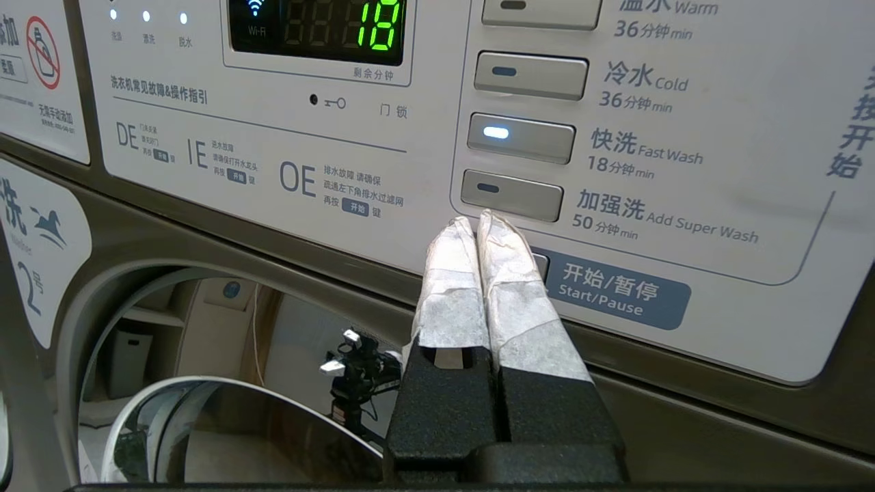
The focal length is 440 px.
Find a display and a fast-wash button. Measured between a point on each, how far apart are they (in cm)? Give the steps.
Display: at (329, 29), depth ≈ 15.6 cm
Fast-wash button: at (530, 199), depth ≈ 14.2 cm
Offset across the image ≈ 9.2 cm
Depth offset = 15.6 − 14.2 = 1.4 cm
Straight-line distance = √(offset across the image² + depth offset²) = √(9.2² + 1.4²) = 9.3 cm
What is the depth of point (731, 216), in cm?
12.0
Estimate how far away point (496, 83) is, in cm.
13.7
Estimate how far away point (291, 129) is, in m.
0.176
